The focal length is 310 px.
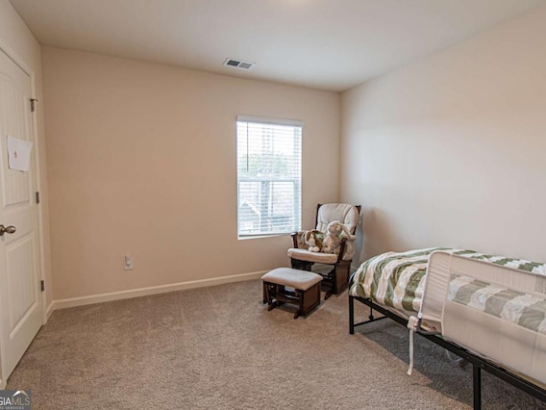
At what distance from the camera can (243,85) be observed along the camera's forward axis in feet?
12.6

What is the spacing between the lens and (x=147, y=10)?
2.34 meters

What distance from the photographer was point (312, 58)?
322cm

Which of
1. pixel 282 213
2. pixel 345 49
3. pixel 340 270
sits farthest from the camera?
pixel 282 213

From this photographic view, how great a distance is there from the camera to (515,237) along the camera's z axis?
95.4 inches

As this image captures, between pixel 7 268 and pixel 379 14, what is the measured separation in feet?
10.6

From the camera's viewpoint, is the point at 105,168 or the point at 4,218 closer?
the point at 4,218

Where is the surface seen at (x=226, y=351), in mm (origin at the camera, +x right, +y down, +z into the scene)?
(-351, 1108, 2343)

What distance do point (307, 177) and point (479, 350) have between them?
3.03m

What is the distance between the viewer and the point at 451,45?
285 centimetres

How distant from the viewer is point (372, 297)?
229 centimetres

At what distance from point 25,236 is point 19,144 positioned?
0.71 meters

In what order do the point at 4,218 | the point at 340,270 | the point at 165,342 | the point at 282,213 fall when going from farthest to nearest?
the point at 282,213 → the point at 340,270 → the point at 165,342 → the point at 4,218

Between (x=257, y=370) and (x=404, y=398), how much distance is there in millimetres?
932

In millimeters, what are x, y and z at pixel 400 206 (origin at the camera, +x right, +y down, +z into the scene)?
(1467, 16, 3527)

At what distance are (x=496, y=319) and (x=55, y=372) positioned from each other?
2689 millimetres

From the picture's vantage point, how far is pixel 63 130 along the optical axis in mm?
3083

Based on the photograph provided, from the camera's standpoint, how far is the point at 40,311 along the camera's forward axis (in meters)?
2.75

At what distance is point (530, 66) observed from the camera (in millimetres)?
2299

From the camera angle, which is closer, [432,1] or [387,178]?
[432,1]

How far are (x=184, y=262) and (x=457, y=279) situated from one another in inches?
113

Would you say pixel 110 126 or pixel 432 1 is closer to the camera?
pixel 432 1

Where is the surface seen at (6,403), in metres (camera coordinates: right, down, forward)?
(-1.51, 1.12, 1.78)
